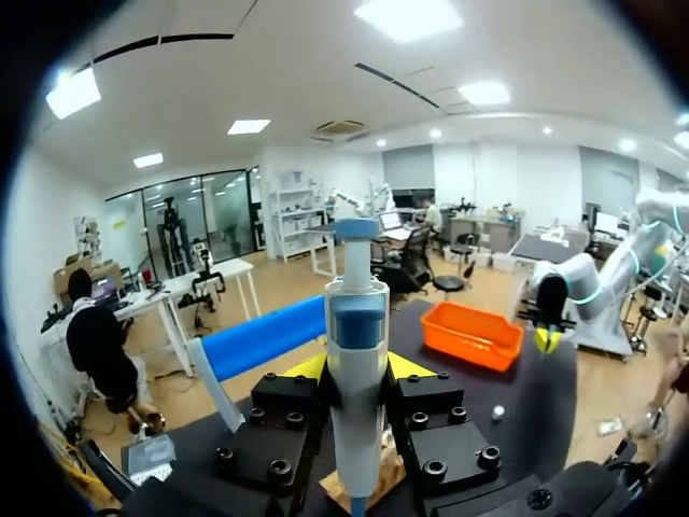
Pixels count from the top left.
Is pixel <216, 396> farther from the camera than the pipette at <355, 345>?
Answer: Yes
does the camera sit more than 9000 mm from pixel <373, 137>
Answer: No
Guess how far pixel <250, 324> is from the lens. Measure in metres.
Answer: Around 0.313 m.
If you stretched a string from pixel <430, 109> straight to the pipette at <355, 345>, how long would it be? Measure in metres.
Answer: ~3.967 m
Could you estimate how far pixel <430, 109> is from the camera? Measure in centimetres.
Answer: Its depth is about 285.2 cm.
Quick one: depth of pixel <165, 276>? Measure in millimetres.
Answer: Roughly 3766 mm.
